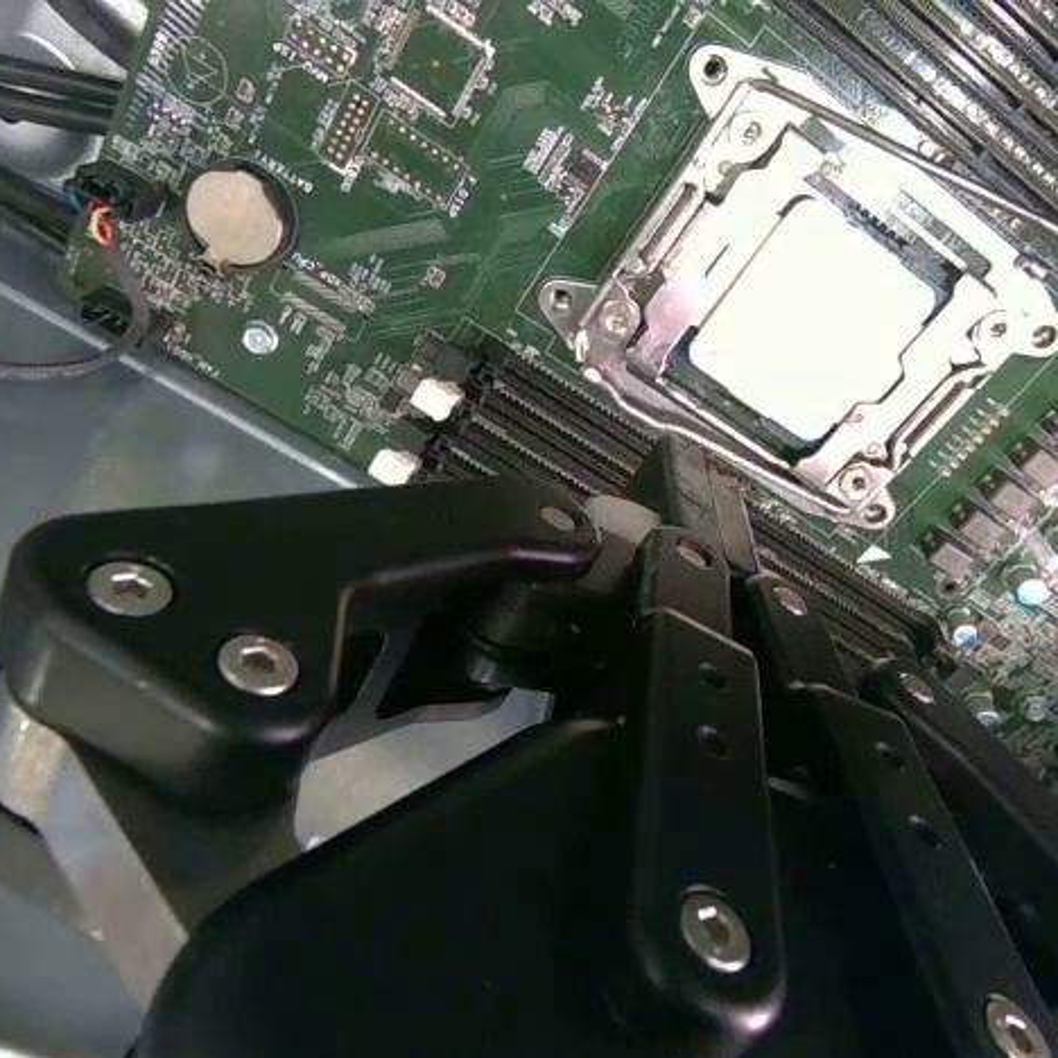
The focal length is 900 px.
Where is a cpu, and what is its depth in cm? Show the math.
Pixel: (821, 319)
Edge pixels: (754, 409), (880, 244)
Apparent size = sqrt((880 - 754)**2 + (409 - 244)**2) = 208 px
Physical size ~ 4.4 cm
Distance = focal length * physical size / apparent size = 900 * 4.4 / 208 = 19.0 cm
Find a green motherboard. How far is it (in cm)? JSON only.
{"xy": [356, 161], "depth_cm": 18.8}
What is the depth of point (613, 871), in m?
0.068
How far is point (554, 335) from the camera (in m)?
0.207
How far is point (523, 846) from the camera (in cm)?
7.1
